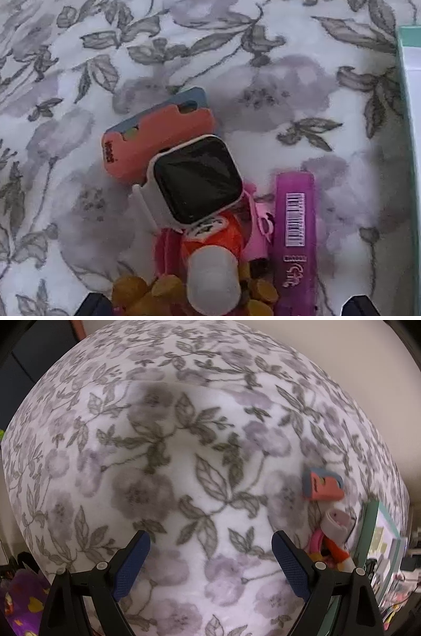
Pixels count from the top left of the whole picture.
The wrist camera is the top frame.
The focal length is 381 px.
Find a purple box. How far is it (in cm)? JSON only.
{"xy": [294, 255], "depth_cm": 16.9}
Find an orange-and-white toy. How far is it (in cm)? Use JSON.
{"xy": [211, 267], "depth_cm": 13.2}
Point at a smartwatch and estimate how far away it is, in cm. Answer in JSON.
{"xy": [196, 186], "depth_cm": 15.7}
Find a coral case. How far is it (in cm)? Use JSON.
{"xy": [149, 131], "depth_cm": 21.3}
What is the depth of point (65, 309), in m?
0.206
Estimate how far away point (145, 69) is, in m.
0.266
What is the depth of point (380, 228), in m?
0.172
